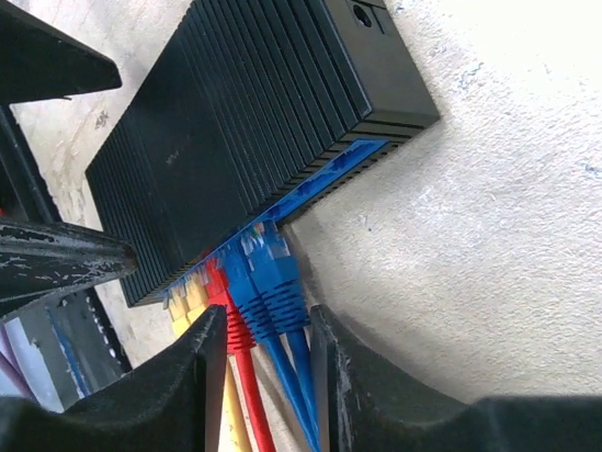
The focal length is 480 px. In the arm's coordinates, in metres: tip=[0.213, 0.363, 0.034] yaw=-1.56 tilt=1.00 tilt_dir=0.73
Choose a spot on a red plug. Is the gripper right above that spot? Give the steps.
Red plug: at (239, 341)
Spot straight below the gripper: (292, 339)
Gap right in the image ≈ -0.021 m
Gap up in the image ≈ -0.004 m
Image right, in the arm's axes = (cos(yaw), sin(yaw)) = (cos(-1.56), sin(-1.56)) = (0.011, -1.000)
Image up, in the arm's axes = (-sin(yaw), cos(yaw)) = (1.000, 0.011)
Move = gap right · image right + gap up · image up = -0.021 · (0.011, -1.000) + (-0.004) · (1.000, 0.011) = (-0.004, 0.021) m
Target = tip + move = (0.213, 0.363) + (-0.004, 0.021) = (0.209, 0.384) m
Length of the move = √((-0.004)² + 0.021²) = 0.021 m
Lined up (within 0.02 m)? 0.021 ≥ 0.02, so no
